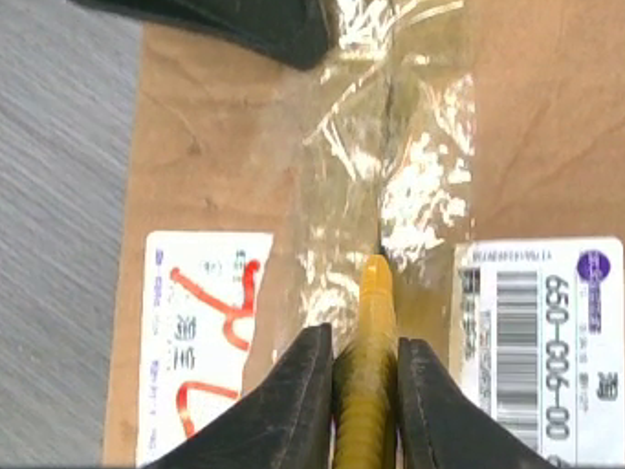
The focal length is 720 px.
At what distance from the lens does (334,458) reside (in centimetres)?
10.6

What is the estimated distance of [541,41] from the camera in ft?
0.613

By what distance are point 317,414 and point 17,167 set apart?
266 millimetres

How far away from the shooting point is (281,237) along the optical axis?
196 millimetres

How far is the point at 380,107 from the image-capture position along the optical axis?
19.5cm

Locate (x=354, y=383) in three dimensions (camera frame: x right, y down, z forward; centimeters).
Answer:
(0.7, 2.6, 12.2)

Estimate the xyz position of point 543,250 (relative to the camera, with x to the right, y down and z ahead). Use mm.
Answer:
(59, 4, 180)

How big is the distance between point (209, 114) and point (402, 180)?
58 mm

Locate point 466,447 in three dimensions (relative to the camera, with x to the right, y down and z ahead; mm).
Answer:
(18, 25, 83)

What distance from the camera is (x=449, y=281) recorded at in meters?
0.184

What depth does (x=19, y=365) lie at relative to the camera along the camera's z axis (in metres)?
0.313

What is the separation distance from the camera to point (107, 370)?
0.993ft

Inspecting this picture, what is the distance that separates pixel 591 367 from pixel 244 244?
0.096m

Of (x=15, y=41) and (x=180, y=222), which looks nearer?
(x=180, y=222)

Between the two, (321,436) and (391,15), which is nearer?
(321,436)

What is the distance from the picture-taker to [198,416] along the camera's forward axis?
195 millimetres

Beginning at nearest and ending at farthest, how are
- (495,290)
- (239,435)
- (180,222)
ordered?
(239,435), (495,290), (180,222)

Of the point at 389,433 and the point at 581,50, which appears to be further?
the point at 581,50

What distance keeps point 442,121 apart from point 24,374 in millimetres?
217

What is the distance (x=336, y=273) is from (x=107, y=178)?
158mm

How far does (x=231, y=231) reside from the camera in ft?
0.656

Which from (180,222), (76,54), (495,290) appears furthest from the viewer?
(76,54)

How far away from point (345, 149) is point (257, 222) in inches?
1.23
